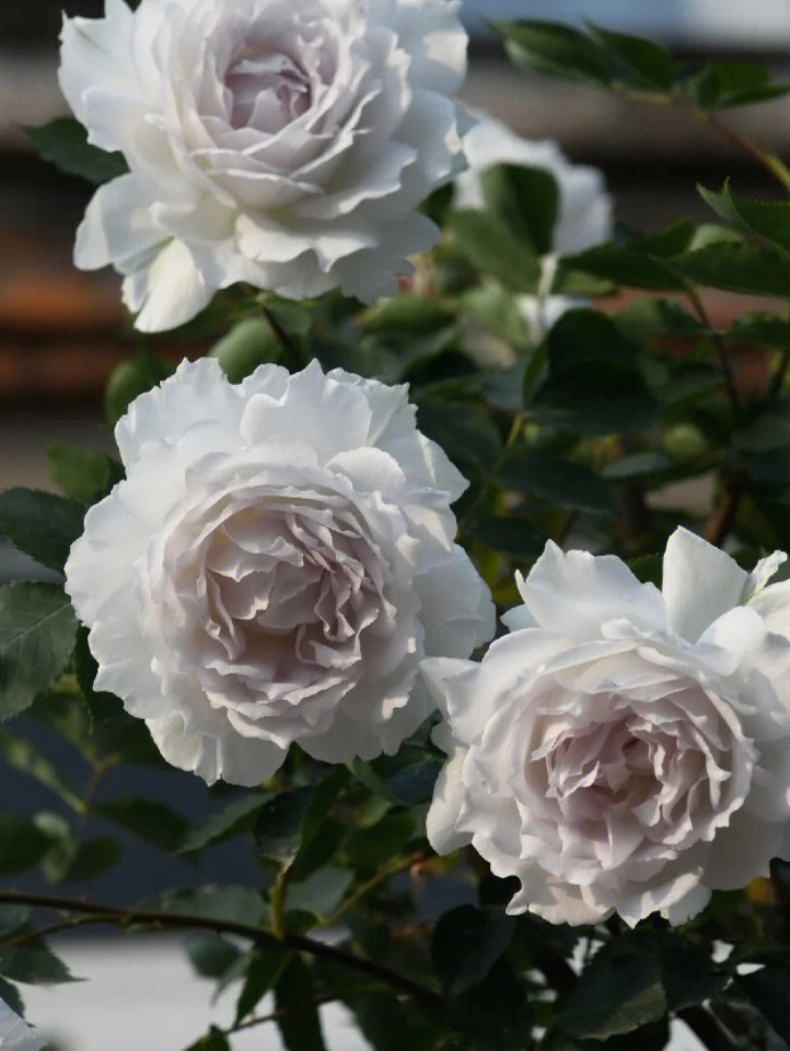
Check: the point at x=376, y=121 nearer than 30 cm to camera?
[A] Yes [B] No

[B]

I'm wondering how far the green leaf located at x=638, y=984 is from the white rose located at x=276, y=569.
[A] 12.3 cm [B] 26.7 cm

[A]

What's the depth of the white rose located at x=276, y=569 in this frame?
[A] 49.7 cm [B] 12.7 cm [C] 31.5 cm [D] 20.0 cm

[A]

